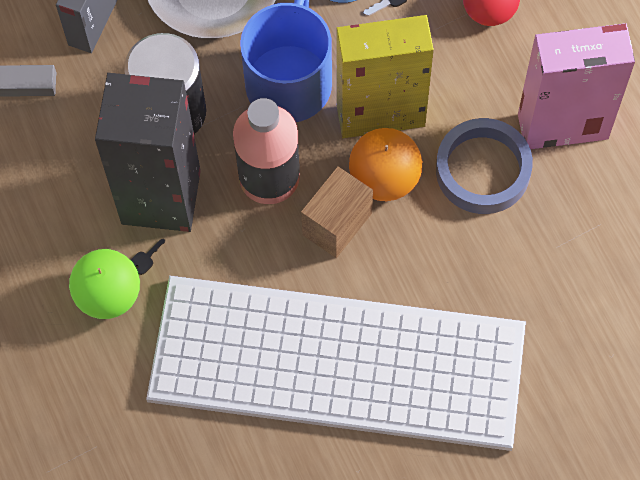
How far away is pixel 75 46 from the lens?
1.80 m

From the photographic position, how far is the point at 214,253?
172.0cm

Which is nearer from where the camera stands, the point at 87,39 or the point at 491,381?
the point at 491,381

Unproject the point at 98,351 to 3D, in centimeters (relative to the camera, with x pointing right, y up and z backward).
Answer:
(-22.0, -11.1, -168.2)

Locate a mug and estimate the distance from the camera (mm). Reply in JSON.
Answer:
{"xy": [288, 56], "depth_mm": 1799}

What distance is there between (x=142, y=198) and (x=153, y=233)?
0.08 meters

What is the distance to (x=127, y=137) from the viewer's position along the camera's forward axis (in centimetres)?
154.3

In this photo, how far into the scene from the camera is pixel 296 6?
1.72 metres

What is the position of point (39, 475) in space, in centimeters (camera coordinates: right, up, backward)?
(-27.1, -22.7, -163.6)

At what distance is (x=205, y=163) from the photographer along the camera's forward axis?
1.76 meters

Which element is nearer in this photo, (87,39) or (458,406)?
(458,406)

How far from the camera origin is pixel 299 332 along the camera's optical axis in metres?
1.67

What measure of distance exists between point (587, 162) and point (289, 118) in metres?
0.33

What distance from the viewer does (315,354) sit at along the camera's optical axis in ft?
5.45

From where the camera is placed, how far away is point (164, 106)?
1554mm

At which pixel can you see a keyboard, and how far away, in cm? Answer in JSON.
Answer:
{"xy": [338, 362], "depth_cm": 165.8}

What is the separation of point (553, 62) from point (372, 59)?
17.1 cm

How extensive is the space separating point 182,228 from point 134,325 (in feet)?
0.36

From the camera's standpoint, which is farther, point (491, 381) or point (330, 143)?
point (330, 143)
